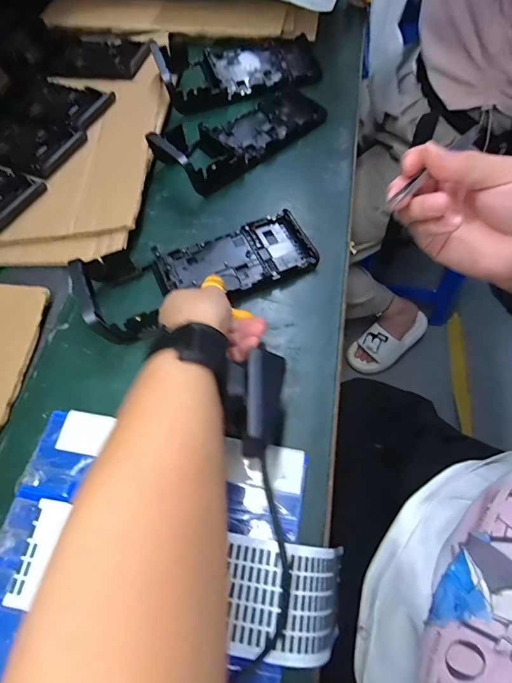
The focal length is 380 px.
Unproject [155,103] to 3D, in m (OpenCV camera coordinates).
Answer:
(-0.125, -0.296, 0.469)

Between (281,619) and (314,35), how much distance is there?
0.693 meters

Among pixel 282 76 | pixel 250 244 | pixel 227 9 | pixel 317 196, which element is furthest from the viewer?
pixel 227 9

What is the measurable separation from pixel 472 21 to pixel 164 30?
443 mm

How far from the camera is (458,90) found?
62.4cm

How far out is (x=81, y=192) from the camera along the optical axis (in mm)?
403

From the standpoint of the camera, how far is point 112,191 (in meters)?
0.400

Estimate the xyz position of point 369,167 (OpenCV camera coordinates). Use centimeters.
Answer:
(22.5, -34.4, 74.8)

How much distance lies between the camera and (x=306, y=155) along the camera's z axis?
0.452m

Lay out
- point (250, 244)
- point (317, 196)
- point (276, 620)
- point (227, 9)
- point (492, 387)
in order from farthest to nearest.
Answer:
1. point (492, 387)
2. point (227, 9)
3. point (317, 196)
4. point (250, 244)
5. point (276, 620)

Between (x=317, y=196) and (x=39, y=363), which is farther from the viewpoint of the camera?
(x=317, y=196)

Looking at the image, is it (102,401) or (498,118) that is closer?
(102,401)

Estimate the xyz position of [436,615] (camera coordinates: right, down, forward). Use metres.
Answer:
(0.107, 0.164, 0.225)

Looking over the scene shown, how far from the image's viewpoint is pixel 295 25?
551 millimetres

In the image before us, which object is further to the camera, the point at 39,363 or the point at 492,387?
the point at 492,387

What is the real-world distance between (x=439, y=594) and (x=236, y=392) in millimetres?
177

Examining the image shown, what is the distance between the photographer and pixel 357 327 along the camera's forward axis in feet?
3.453

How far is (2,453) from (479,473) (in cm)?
42.7

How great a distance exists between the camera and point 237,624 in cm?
23.8

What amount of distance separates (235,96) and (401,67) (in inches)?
17.49

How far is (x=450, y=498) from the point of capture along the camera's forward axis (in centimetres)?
34.5

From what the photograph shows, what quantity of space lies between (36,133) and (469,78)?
2.122 feet

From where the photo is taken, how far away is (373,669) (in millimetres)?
306
